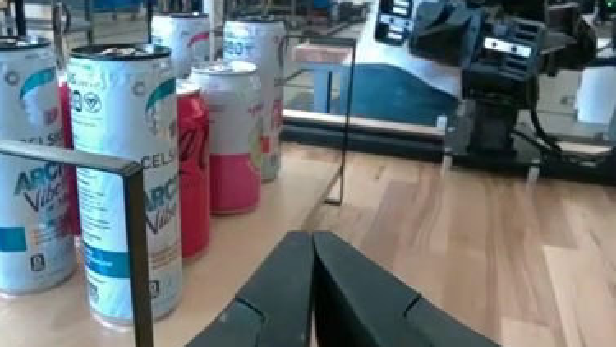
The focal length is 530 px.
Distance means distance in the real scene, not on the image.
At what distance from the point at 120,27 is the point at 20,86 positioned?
4.868 metres

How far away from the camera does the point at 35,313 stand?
0.310 metres

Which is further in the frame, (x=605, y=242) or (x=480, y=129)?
(x=480, y=129)

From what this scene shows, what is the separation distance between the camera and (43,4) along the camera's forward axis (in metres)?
4.370

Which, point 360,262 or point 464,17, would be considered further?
point 464,17

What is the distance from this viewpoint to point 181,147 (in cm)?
33.9

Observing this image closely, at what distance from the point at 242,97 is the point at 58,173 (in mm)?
155

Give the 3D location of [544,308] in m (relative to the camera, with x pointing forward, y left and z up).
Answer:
(0.440, -0.187, -0.107)

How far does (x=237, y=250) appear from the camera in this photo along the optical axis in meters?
0.402

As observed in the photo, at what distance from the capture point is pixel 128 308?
298 mm

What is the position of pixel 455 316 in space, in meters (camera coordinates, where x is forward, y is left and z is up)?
(0.421, -0.113, -0.110)

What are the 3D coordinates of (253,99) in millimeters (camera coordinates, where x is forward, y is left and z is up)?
(429, 45, 60)

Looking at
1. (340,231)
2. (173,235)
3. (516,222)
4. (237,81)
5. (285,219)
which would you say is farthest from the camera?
(516,222)

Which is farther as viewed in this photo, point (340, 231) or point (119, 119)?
point (340, 231)

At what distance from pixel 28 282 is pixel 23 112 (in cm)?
10.9

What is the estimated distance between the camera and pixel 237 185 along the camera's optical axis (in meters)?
0.440

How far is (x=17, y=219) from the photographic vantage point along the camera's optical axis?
0.303 meters

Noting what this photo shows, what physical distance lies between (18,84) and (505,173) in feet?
2.014

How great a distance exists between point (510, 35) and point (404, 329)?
1.773 ft

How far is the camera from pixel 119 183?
26.0 cm

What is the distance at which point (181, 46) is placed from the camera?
491mm

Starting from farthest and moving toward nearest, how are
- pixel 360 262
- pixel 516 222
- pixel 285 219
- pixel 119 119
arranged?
1. pixel 516 222
2. pixel 285 219
3. pixel 119 119
4. pixel 360 262

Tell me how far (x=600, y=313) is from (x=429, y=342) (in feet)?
1.446
